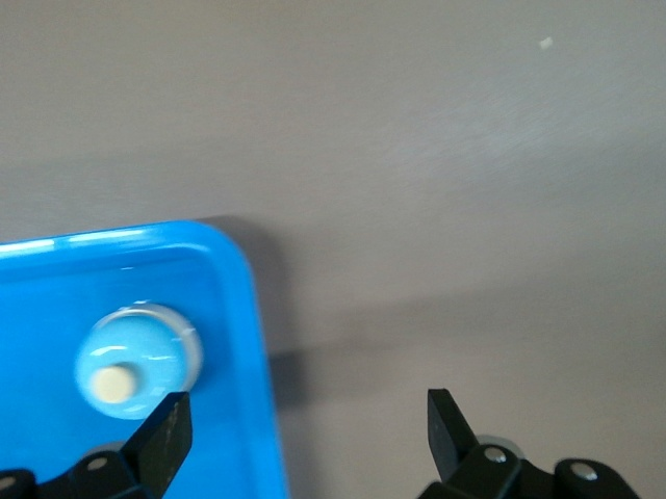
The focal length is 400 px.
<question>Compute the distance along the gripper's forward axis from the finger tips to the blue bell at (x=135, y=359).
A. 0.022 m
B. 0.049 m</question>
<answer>B. 0.049 m</answer>
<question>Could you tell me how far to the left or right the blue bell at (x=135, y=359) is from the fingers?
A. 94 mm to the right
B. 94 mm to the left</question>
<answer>B. 94 mm to the left</answer>
